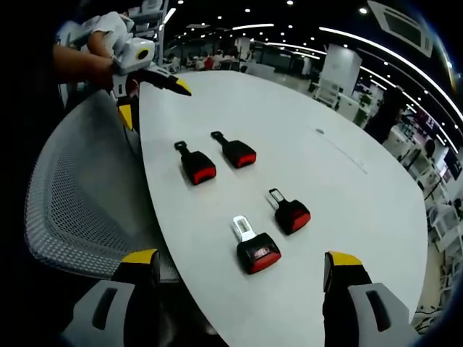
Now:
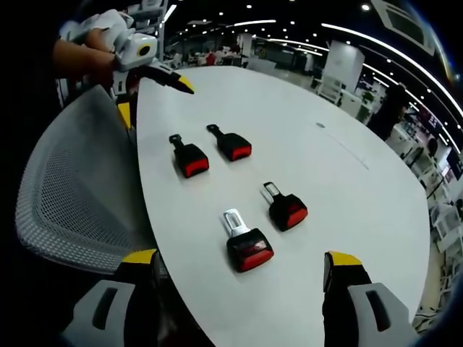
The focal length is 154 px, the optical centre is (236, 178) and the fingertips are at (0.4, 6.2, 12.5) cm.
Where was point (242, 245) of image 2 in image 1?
[252, 249]
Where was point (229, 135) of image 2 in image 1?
[234, 142]
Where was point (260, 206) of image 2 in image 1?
[266, 212]
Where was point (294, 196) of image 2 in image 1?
[298, 202]
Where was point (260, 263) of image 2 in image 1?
[269, 265]
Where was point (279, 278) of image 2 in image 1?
[285, 280]
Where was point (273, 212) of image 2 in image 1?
[279, 217]
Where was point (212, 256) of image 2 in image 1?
[223, 260]
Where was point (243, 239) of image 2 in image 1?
[252, 243]
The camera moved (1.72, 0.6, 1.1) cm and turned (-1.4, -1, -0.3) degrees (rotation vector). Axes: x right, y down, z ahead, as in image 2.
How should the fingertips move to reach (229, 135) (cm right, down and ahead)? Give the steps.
Same point in image 1: (234, 142)
Lens distortion: small
With the camera's turn undone = (234, 142) rotated by (1.4, 1, 0.3) degrees = (237, 138)
Shift in x = 237 − 229 = 8 px, too small to triangulate
Depth by eye ≈ 33.4 cm
Right of the camera ≈ -1.4 cm
Down from the camera ≈ -9.7 cm
From the fingertips = (right, down, depth) − fingertips = (-1.4, -9.7, 33.4) − (0.4, 6.2, 12.5) = (-1.8, -15.9, 20.9) cm
Between the fingers? no
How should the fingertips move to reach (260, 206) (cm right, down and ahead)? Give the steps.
Same point in image 1: (266, 212)
Lens distortion: small
With the camera's turn undone = (266, 212) rotated by (1.4, 1, 0.3) degrees = (268, 208)
Shift in x = 268 − 260 = 8 px, too small to triangulate
Depth by eye ≈ 25.4 cm
Right of the camera ≈ 4.2 cm
Down from the camera ≈ 4.6 cm
From the fingertips = (right, down, depth) − fingertips = (4.2, 4.6, 25.4) − (0.4, 6.2, 12.5) = (3.8, -1.6, 12.9) cm
Between the fingers? no
